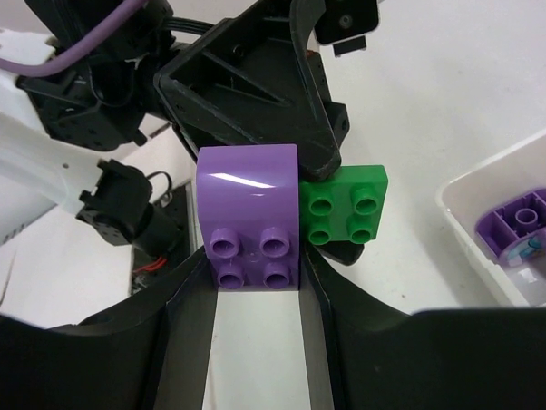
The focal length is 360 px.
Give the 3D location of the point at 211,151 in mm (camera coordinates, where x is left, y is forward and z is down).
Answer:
(21, 120, -18)

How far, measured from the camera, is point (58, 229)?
30.24 inches

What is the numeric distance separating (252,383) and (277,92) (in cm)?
30.1

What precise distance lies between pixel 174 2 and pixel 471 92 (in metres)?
0.480

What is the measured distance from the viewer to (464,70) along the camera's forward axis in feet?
1.372

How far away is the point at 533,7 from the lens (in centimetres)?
41.5

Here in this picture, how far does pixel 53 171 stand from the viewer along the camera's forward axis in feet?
1.286

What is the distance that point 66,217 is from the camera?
777 mm

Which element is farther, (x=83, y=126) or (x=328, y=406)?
(x=83, y=126)

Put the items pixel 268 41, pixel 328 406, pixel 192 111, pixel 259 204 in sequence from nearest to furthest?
pixel 328 406
pixel 259 204
pixel 192 111
pixel 268 41

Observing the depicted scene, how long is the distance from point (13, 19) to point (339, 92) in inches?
20.93

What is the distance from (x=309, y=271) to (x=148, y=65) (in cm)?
19.4

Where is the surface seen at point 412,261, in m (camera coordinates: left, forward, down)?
(-0.129, 0.332, 0.052)

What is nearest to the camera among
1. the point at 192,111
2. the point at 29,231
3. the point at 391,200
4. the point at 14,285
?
the point at 192,111

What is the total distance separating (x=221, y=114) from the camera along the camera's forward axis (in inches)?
5.53

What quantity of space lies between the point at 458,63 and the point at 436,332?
1.588 ft

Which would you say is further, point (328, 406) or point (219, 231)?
point (219, 231)

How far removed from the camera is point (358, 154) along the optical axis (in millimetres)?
434

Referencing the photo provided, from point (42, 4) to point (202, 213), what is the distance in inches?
7.05

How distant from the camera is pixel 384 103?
0.458 meters

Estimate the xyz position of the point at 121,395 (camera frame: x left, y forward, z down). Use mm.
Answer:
(25, 58, 31)

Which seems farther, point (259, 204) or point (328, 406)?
point (259, 204)

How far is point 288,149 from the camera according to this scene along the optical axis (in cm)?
11.8
